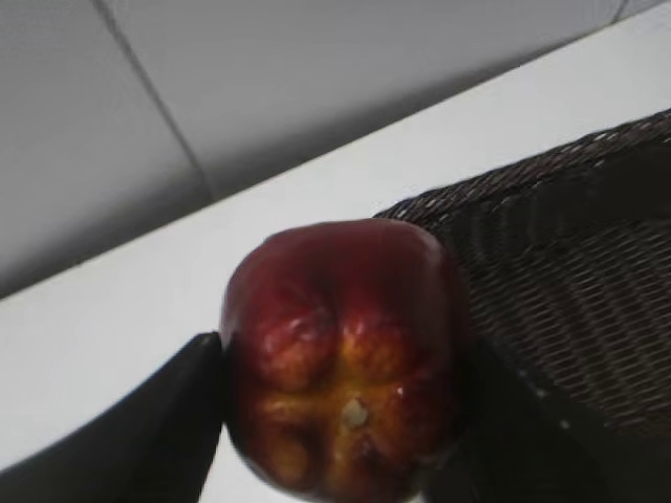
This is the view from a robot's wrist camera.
[request] Is the spot at pixel (x=363, y=406) nearer to the point the photo was taken from than the spot at pixel (x=101, y=443)? Yes or no?
[reply] no
[request] At what distance from the camera does the apple at (x=346, y=356) appear? A rough figure will do.
[reply] It's 98 millimetres away.
[request] I want to know how far the spot at pixel (x=331, y=415) is from the camera. A rough figure will do.
[reply] Depth: 100 millimetres.
[request] Under 300 millimetres from the camera, the spot at pixel (x=259, y=199)? Yes or no?
[reply] no
[request] Estimate the camera's range to the spot at pixel (x=486, y=417). A rough figure will do.
[reply] 108 millimetres or so.
[request] Checking: how far is the spot at pixel (x=317, y=275) from my camera right now? A rough figure will do.
[reply] I'd say 105 millimetres.
[request] Less than 900 millimetres between the lens and the spot at pixel (x=62, y=396)? Yes or no?
[reply] yes
[request] Kindly provide the distance between the spot at pixel (x=101, y=443) and the spot at pixel (x=317, y=275). A rough figure will do.
[reply] Somewhere around 48 millimetres.
